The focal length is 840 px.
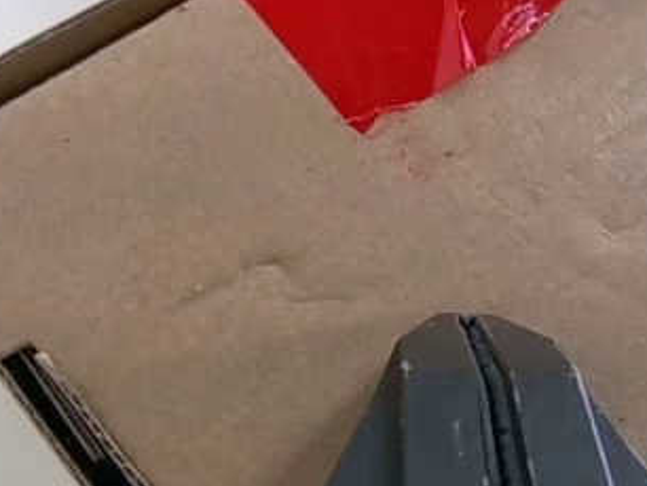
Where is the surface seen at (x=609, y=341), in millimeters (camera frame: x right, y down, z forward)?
(37, 13, 104)

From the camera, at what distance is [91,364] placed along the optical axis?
9.7 centimetres

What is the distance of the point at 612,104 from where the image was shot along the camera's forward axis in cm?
11.8

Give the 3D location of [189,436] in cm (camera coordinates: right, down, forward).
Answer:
(-1.5, 2.2, 9.4)

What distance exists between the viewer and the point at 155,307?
3.91 inches

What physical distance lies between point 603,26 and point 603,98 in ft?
0.041

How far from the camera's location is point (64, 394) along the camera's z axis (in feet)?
0.316

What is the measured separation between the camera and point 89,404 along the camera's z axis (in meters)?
0.095

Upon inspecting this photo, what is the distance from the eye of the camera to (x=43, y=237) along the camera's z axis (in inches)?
3.98

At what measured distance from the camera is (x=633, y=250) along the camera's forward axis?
10.9cm

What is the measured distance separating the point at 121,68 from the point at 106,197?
18 millimetres

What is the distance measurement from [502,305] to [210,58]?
0.163 ft

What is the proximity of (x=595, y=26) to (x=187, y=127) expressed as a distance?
61 mm

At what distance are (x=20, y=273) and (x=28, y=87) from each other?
0.088 feet

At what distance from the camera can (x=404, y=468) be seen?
65 millimetres

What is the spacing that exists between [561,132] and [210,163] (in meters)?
0.048

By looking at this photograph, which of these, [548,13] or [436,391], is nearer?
[436,391]

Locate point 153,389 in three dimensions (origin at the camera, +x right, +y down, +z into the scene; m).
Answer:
(-0.019, 0.017, 0.096)

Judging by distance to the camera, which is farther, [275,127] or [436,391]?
[275,127]

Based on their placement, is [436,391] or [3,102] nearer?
[436,391]

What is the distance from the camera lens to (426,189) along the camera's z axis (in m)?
0.109
